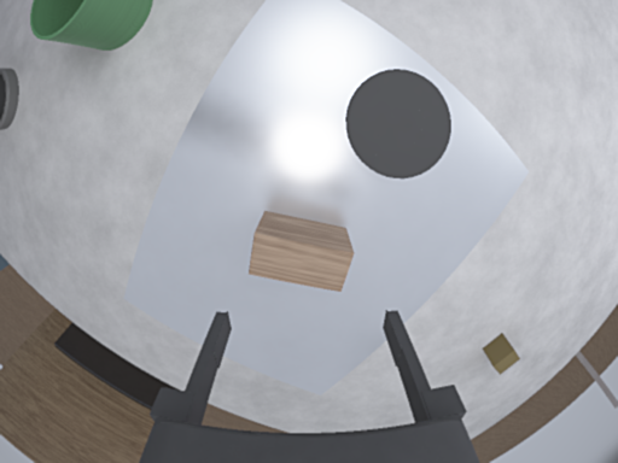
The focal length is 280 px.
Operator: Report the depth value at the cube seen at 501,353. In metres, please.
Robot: Roughly 0.30m
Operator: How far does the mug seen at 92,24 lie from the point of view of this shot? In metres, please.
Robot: Roughly 0.13m
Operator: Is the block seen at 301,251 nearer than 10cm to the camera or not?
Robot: Nope
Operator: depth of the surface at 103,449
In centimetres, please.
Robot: Roughly 66cm
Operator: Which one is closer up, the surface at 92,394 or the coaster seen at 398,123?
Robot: The coaster seen at 398,123
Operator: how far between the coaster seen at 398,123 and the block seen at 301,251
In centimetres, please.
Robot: Roughly 14cm
